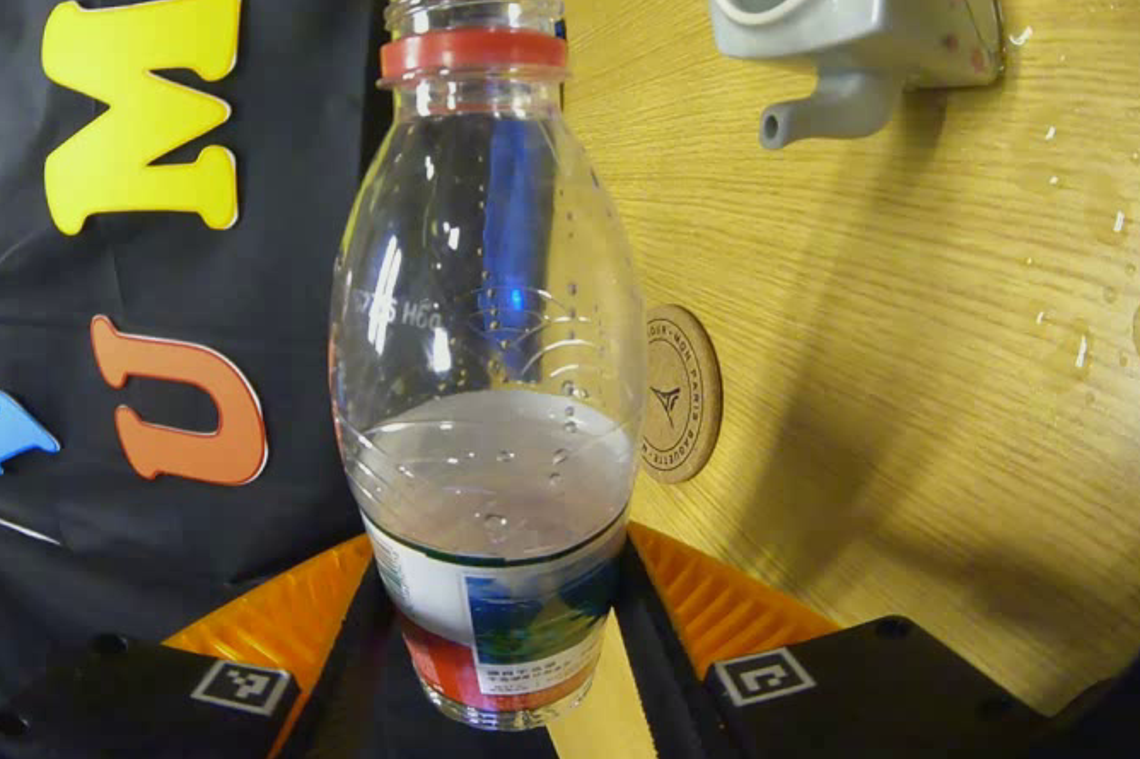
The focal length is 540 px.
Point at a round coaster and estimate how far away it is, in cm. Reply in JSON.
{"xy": [681, 423], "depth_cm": 24.5}
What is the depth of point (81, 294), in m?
0.585
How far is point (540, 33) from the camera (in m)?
0.084
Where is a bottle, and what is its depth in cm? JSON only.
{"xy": [483, 309], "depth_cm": 8.4}
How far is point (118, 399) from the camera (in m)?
0.640
